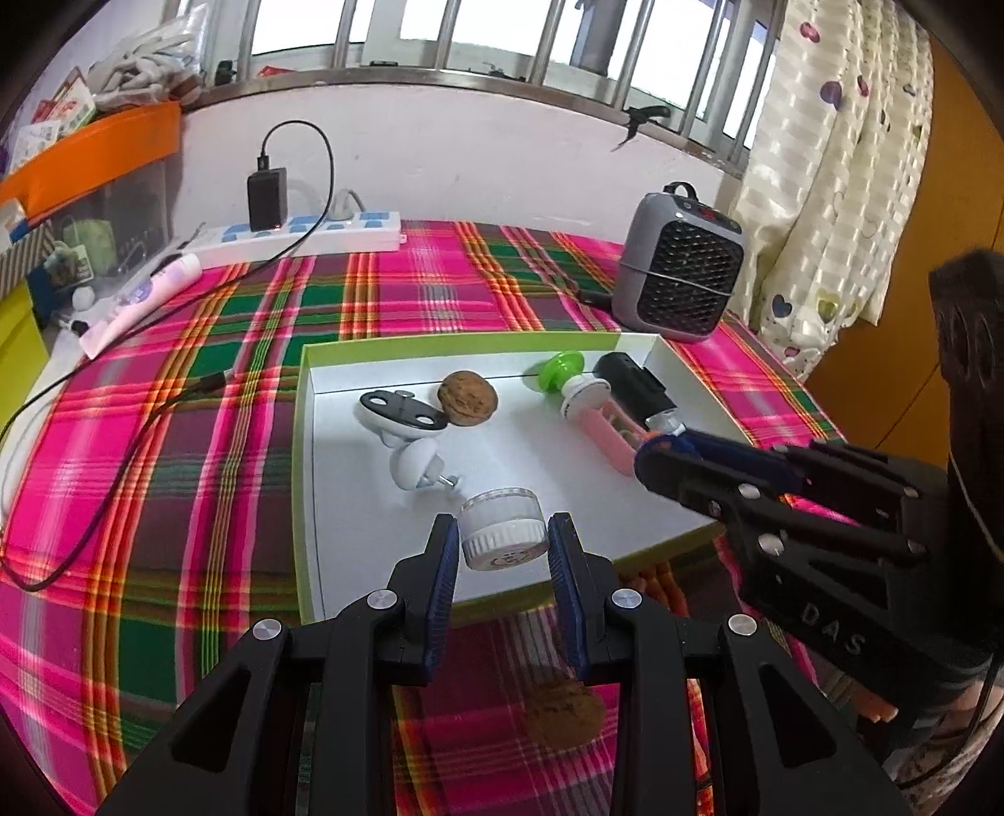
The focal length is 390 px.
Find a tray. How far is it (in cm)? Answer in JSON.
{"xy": [302, 439], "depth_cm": 15.7}
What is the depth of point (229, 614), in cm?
11.7
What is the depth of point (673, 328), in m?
0.321
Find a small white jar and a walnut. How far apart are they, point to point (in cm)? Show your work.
Small white jar: pixel (502, 525), depth ≈ 10.8 cm
Walnut: pixel (468, 399), depth ≈ 19.6 cm
Gap in the image plane ≈ 4.5 cm
Depth gap = 19.6 − 10.8 = 8.8 cm
Total distance = √(gap in the image plane² + depth gap²) = √(4.5² + 8.8²) = 9.9 cm
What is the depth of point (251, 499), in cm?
15.4
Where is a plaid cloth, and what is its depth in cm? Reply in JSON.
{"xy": [189, 503], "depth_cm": 14.3}
